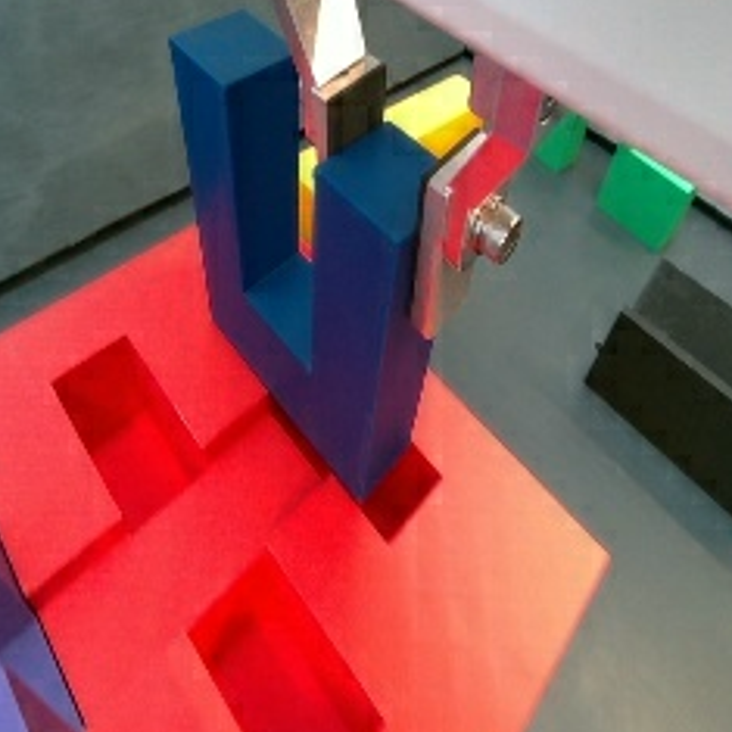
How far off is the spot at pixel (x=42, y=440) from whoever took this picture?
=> 18.9 centimeters
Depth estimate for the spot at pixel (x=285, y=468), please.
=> 20.7 centimeters
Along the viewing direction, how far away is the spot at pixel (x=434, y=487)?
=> 21.0 centimeters
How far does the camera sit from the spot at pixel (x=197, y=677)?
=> 15.5 centimeters
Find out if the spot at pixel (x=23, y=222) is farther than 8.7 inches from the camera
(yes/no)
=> yes
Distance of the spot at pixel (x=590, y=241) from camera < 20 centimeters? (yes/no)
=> no
